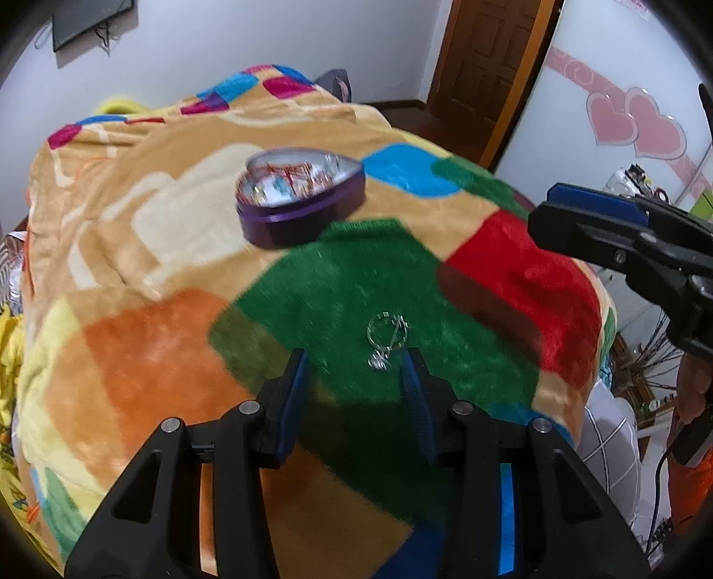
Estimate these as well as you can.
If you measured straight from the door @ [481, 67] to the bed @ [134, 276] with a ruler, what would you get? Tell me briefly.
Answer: Estimated: 199.5 cm.
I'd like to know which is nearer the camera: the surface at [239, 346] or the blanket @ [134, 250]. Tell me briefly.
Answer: The surface at [239, 346] sits closer.
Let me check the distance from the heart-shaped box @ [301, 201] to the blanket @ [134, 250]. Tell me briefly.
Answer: Straight line: 14.8 cm.
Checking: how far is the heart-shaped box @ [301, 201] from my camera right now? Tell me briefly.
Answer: It's roughly 16.4 cm from the lens.
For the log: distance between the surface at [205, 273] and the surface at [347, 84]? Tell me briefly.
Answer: Estimated: 140.3 cm.
